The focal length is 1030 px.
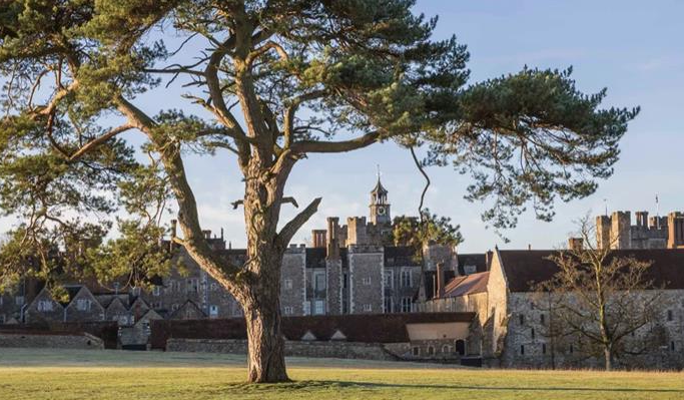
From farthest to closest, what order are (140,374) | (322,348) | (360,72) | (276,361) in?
(322,348) → (140,374) → (276,361) → (360,72)

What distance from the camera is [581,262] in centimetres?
6193

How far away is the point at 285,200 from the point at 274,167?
1089 millimetres

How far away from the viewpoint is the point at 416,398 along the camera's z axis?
21.8m

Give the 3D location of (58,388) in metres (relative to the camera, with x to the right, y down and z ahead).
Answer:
(-7.05, 4.69, 25.95)

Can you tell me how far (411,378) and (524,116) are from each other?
10.6 metres

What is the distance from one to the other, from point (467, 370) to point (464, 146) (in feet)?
55.8

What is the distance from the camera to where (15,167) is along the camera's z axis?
941 inches

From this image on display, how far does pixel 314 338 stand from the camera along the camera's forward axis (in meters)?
65.9

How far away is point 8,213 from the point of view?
25.5m

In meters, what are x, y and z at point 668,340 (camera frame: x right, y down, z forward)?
(20.61, 8.85, 64.48)

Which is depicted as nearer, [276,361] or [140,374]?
[276,361]

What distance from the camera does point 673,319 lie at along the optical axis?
213 ft

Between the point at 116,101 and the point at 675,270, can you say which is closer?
the point at 116,101

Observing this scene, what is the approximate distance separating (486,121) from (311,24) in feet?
15.0

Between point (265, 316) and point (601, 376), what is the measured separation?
13473 mm

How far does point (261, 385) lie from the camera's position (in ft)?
78.5

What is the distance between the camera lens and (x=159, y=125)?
887 inches

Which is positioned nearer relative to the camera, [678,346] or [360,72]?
[360,72]

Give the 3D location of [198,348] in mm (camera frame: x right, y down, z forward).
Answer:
(-8113, 8402, 58782)

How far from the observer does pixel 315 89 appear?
23288mm

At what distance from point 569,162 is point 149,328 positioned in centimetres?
5260

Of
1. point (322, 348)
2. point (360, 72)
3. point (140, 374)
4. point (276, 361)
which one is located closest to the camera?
point (360, 72)
